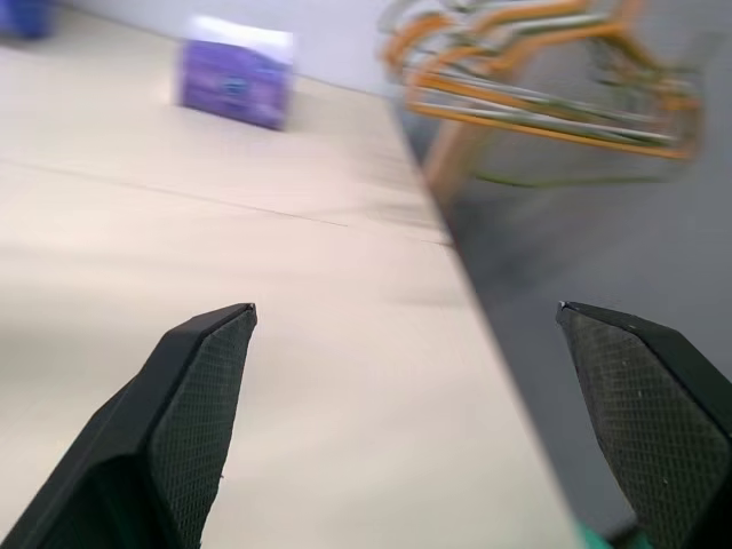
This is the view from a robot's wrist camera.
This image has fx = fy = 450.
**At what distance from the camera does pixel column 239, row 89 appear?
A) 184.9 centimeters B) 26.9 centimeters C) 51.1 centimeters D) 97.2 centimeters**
C

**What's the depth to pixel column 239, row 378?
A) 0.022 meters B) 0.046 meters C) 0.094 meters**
C

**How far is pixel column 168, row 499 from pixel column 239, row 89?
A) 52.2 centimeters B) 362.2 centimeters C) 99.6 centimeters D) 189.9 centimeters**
A

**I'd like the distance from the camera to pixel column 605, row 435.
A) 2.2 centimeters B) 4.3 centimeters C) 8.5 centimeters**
C

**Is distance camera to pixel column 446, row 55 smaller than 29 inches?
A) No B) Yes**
B

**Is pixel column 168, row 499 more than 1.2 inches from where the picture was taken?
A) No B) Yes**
B

